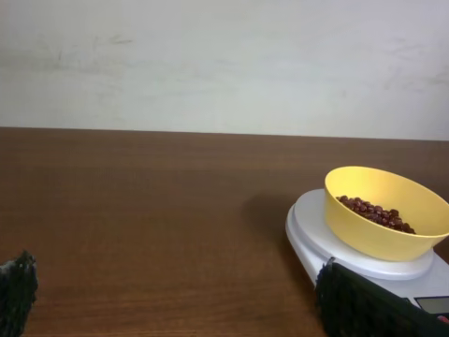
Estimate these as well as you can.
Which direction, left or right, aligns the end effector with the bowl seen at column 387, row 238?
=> For the bowl seen at column 387, row 238, it's right.
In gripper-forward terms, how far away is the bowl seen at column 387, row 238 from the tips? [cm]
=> 14.2 centimeters or so.
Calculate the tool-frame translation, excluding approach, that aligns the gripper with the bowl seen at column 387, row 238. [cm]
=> The gripper should go 18.3 centimeters to the right and 10.0 centimeters down.
